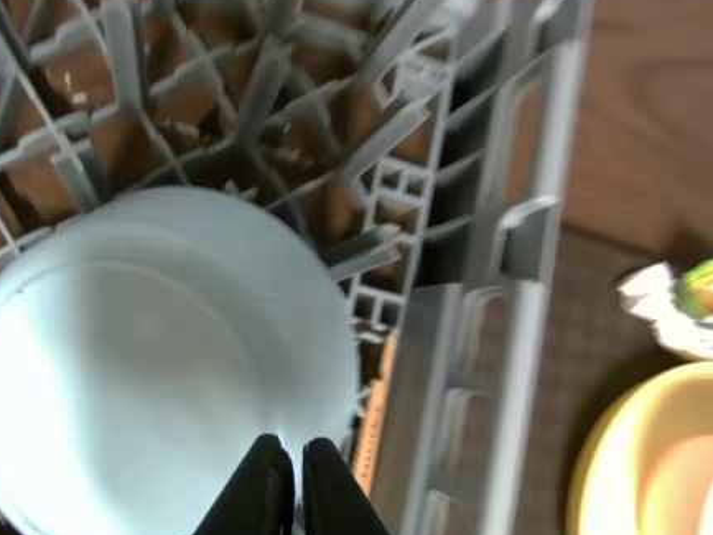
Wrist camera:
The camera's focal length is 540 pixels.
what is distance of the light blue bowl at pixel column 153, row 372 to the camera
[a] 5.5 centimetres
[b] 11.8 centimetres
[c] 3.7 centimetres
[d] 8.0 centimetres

b

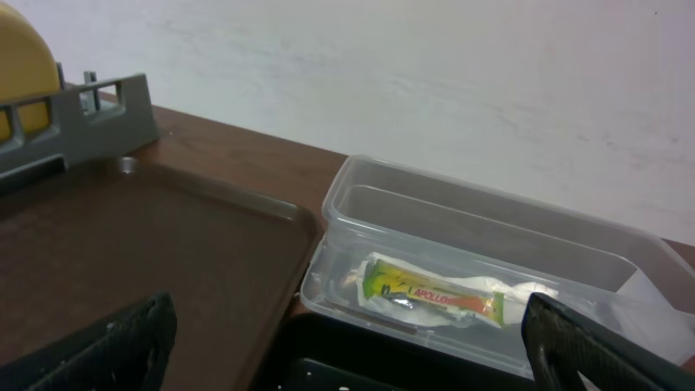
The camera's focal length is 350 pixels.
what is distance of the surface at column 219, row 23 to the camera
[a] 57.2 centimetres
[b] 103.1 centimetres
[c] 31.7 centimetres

a

